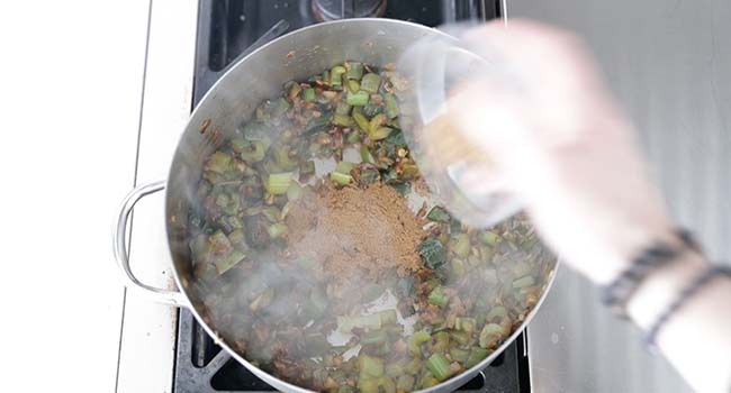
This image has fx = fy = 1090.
How far does the camera sit from the surface at column 639, row 73? Use mm. Roughly is fine. Reply in plain English.

About 835 millimetres from the camera.

Relative to the camera, is the surface at column 378, row 116 farther off than the pot handle seen at column 125, row 255?

Yes.

Compute the depth of the surface at column 469, row 249 in camera coordinates. Use mm. Roughly is fine. Reply in plain English.

Roughly 987 millimetres from the viewpoint.

